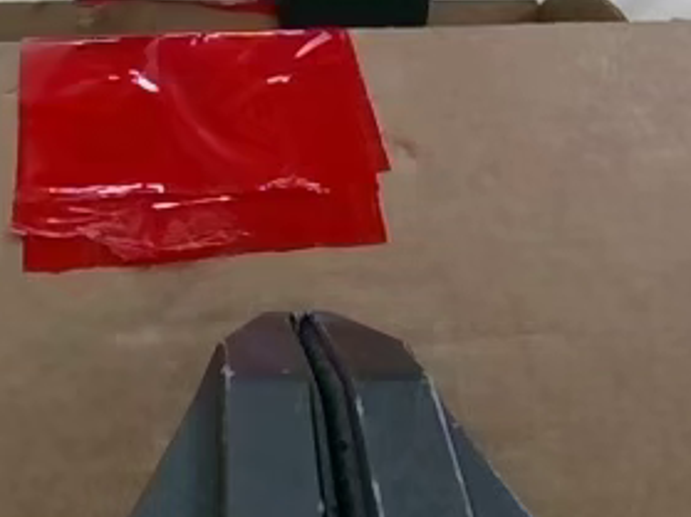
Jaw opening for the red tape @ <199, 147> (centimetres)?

4.6 cm.

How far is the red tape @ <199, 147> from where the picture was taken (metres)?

0.123 m.

